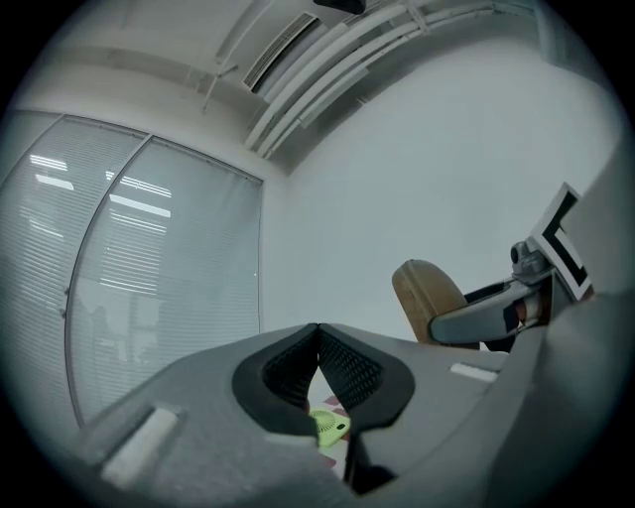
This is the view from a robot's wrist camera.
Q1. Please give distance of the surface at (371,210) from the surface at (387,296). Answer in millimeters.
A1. about 438 millimeters

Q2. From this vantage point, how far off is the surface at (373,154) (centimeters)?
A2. about 81.2 centimeters

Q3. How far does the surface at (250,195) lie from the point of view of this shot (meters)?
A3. about 1.131 meters

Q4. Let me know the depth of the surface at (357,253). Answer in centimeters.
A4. about 75.2 centimeters

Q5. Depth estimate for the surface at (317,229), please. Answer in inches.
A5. about 39.1 inches

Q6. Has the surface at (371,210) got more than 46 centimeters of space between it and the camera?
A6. yes

